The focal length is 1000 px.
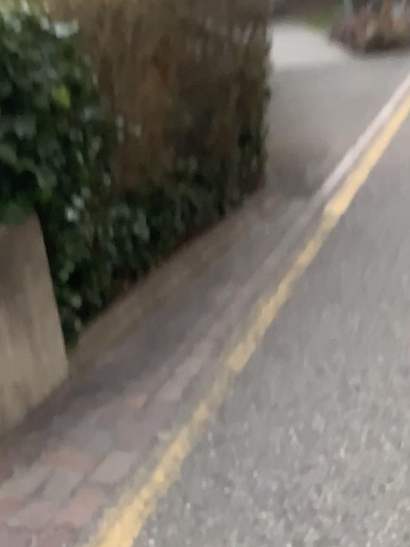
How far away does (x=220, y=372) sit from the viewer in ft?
12.1

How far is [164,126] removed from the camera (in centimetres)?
478

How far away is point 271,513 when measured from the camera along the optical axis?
270cm

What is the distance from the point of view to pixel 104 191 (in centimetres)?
415

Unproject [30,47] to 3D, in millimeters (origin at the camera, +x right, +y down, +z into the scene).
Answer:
(-615, -798, 3583)

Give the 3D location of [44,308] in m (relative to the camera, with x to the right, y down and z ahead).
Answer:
(-0.58, 0.12, 3.66)

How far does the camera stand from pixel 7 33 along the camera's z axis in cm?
352

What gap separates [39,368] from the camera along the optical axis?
366cm

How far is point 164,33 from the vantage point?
15.0ft

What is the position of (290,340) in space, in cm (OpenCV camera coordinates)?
(33, 26, 387)

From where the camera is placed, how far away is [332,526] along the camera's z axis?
2580mm

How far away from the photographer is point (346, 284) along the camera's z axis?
436 cm
